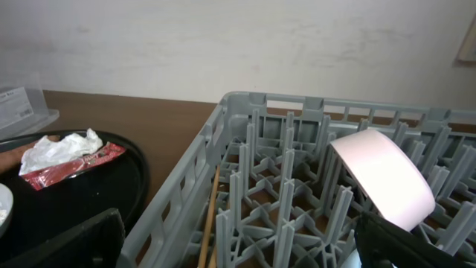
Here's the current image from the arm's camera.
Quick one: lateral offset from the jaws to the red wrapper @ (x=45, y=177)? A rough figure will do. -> Best guess: 28 centimetres to the left.
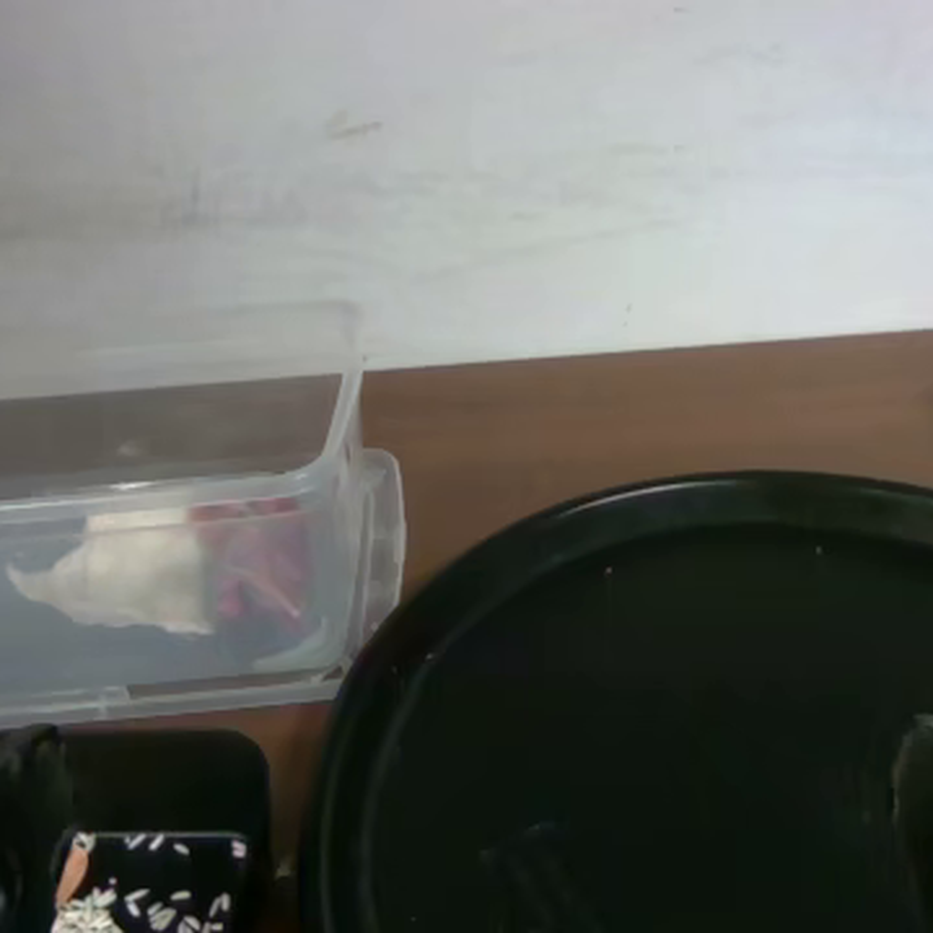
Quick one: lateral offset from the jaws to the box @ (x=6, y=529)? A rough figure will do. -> Best guess: 17 centimetres to the left.
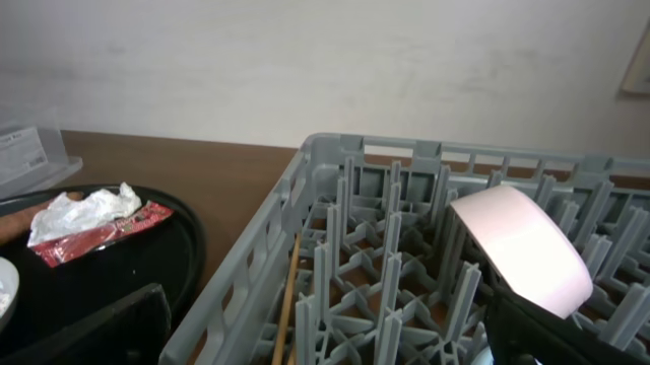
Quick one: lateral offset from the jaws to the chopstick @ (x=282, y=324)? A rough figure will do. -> Best guess: 3 centimetres to the left.
